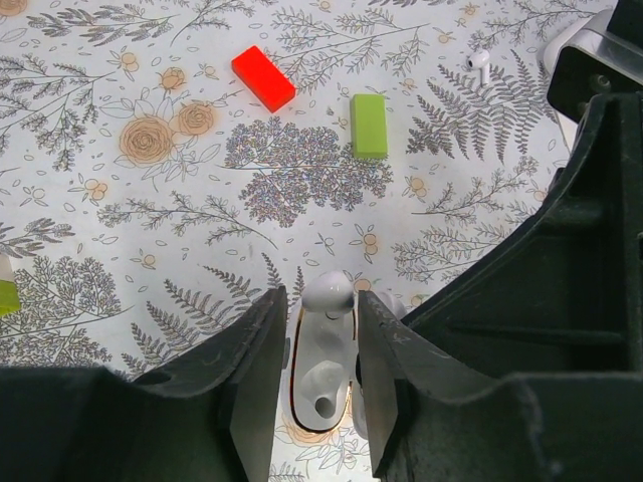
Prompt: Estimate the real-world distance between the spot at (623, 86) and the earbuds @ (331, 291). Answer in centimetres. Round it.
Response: My estimate is 14 cm.

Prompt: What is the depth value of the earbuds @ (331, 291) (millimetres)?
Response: Roughly 149 mm from the viewpoint.

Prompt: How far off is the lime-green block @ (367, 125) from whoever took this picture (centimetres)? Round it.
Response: Close to 34 cm.

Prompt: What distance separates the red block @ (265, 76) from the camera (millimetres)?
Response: 341 mm or so.

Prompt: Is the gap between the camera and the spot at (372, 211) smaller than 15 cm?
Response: Nope

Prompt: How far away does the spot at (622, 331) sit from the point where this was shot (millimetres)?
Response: About 113 mm from the camera.

